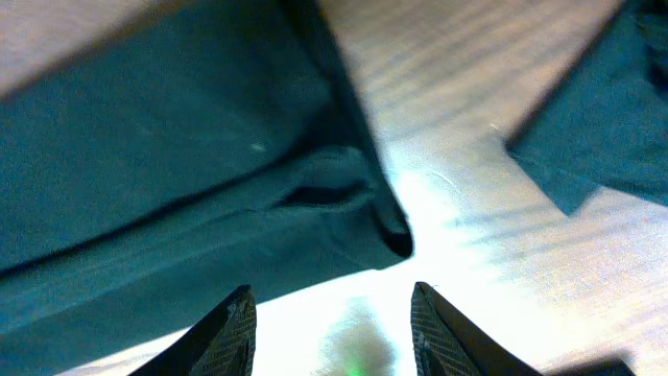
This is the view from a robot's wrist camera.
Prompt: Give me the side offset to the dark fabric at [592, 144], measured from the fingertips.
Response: From here, 12.5 centimeters to the right.

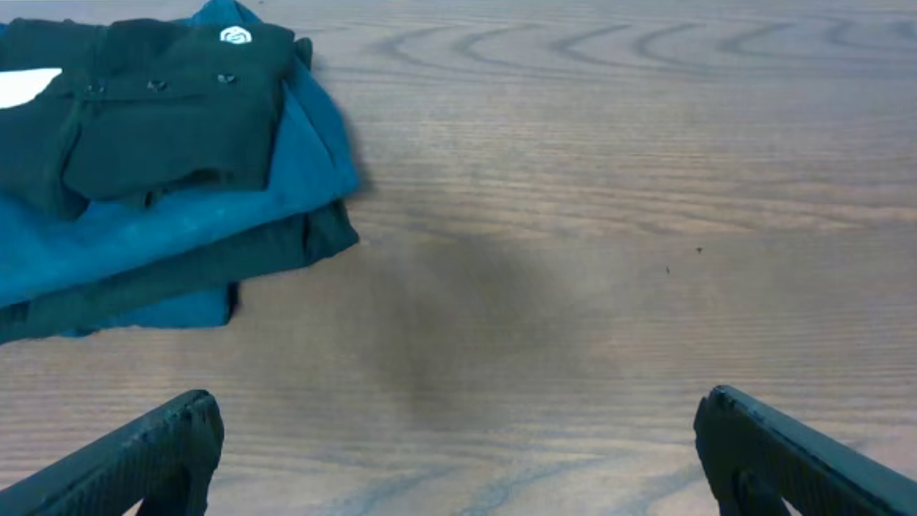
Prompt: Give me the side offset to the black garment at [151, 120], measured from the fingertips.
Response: From here, 20.6 centimeters to the left.

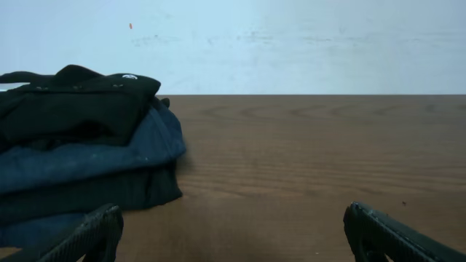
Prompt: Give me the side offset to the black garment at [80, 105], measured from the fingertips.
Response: From here, 17.0 centimeters to the left.

